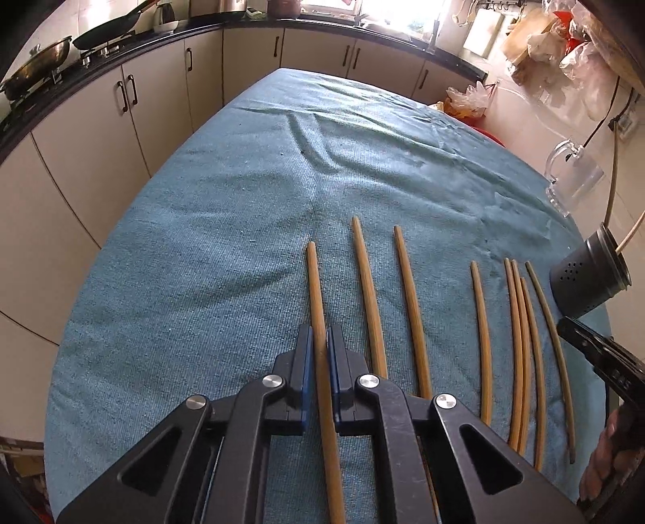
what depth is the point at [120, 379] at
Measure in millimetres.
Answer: Roughly 91 millimetres
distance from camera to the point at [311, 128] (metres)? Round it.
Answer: Roughly 0.23 metres
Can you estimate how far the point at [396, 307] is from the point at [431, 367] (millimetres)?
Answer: Roughly 44 millimetres
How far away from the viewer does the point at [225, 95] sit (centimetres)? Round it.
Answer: Roughly 117 centimetres
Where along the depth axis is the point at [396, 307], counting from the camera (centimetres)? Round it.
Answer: Roughly 15 centimetres
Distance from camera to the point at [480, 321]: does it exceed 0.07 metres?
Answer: Yep
